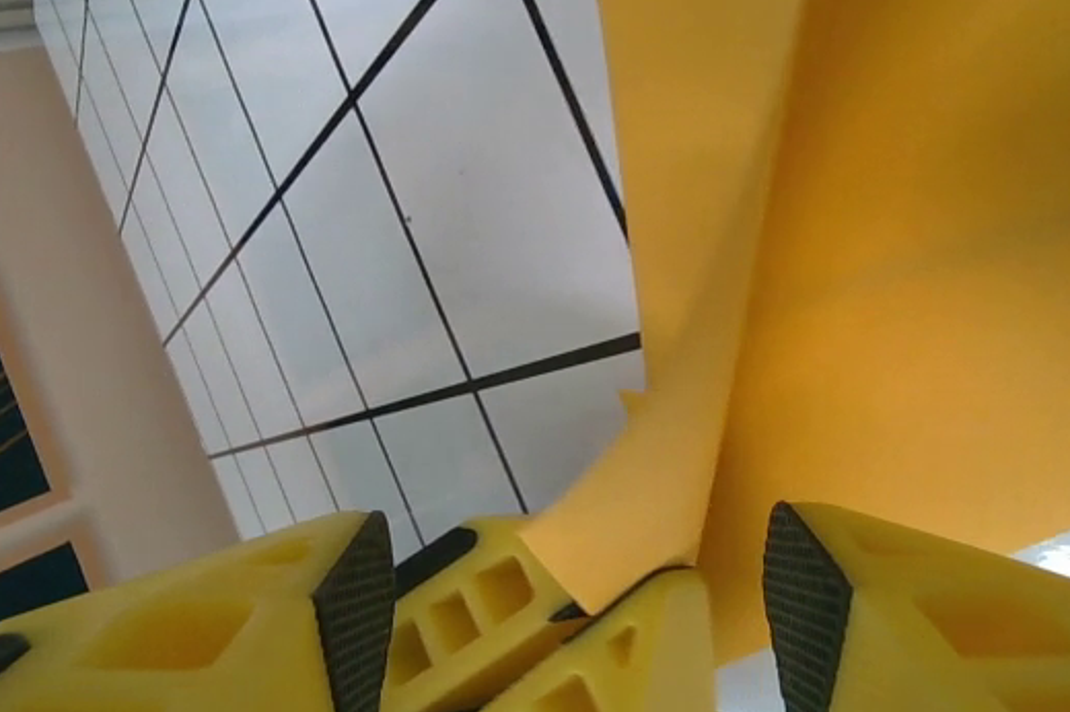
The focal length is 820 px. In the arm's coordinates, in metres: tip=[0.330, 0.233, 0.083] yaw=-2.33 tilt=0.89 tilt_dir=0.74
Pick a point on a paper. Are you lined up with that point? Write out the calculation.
Paper: pixel (865, 25)
Going straight down, the gripper lands at: (906, 347)
Error right in the image ≈ -0.014 m
Error up in the image ≈ 0.051 m
Image right, in the arm's axes = (cos(yaw), sin(yaw)) = (cos(-2.33), sin(-2.33)) = (-0.688, -0.725)
Image up, in the arm's axes = (-sin(yaw), cos(yaw)) = (0.725, -0.688)
Move = error right * image right + error up * image up = -0.014 * (-0.688, -0.725) + 0.051 * (0.725, -0.688) = (0.047, -0.025) m
New position = tip + move = (0.330, 0.233) + (0.047, -0.025) = (0.377, 0.208) m
Distance to move = sqrt(0.047^2 + (-0.025)^2) = 0.053 m
Lined up (within 0.02 m)? 0.053 >= 0.02, so no
